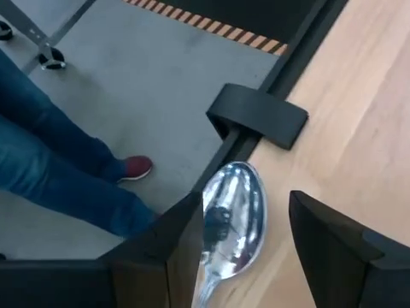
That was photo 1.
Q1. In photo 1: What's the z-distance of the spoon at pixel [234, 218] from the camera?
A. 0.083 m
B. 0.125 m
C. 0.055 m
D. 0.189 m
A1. B. 0.125 m

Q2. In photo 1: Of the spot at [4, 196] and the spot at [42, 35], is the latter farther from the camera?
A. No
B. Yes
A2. B. Yes

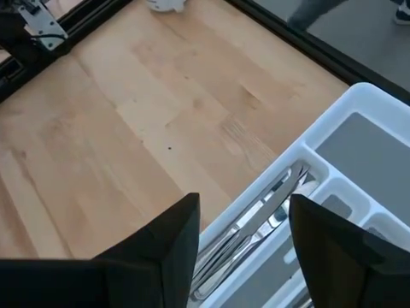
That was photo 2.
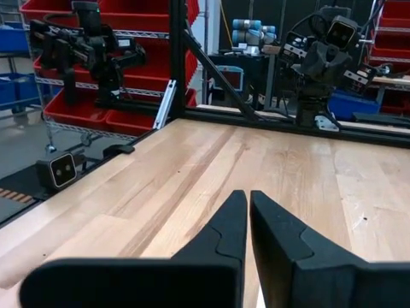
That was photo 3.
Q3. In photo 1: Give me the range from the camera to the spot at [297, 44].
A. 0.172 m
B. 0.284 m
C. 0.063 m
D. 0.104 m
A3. A. 0.172 m

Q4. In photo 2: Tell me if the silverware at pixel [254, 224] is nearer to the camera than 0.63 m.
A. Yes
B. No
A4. A. Yes

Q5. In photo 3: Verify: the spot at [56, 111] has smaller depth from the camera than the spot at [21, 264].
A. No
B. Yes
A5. A. No

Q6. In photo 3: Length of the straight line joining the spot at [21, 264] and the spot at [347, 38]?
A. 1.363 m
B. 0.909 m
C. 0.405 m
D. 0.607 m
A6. D. 0.607 m

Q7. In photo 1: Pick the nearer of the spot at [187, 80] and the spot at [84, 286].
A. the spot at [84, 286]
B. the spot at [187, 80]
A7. A. the spot at [84, 286]

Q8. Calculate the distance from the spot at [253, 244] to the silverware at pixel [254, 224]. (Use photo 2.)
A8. 0.025 m

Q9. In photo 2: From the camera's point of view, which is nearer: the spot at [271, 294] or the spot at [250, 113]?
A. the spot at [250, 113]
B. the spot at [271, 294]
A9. B. the spot at [271, 294]

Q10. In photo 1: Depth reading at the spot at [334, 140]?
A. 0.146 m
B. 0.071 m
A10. A. 0.146 m

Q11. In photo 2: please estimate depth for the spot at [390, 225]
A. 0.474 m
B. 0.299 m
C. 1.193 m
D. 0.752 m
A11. B. 0.299 m

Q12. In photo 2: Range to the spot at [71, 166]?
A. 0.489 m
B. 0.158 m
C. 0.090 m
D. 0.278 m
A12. A. 0.489 m

